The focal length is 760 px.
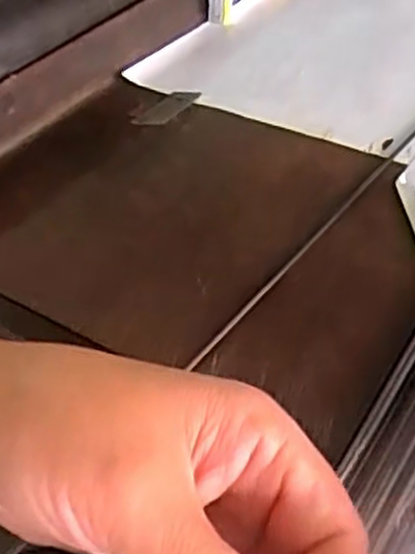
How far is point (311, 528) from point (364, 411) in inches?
4.08

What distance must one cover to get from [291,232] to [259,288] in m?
0.038

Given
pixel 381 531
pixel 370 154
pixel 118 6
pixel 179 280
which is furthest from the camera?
pixel 118 6

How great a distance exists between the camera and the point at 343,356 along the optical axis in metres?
0.323

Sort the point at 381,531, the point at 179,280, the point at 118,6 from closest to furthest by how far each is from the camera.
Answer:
the point at 381,531 → the point at 179,280 → the point at 118,6

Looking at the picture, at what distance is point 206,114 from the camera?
45.7 centimetres

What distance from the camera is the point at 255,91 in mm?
469

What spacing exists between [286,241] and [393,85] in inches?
6.43

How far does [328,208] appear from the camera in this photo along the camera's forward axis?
0.386 meters

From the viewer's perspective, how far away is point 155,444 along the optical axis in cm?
19.5

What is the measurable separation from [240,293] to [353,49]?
237 mm

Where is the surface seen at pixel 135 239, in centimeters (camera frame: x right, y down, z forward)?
(-3.6, -1.9, 38.2)

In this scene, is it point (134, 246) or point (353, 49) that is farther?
point (353, 49)

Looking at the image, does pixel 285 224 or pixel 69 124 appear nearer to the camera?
pixel 285 224

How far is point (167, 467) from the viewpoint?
0.193 metres

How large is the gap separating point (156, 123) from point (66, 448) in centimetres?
29.2

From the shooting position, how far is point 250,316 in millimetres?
339

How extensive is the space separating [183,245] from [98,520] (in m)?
0.203

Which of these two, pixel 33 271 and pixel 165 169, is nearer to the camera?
pixel 33 271

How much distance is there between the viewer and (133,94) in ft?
1.567

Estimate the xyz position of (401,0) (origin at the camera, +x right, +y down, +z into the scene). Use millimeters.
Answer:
(146, -207, 559)

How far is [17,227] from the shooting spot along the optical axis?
380 millimetres

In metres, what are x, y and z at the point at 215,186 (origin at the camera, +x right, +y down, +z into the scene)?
(0.004, -0.049, 0.406)
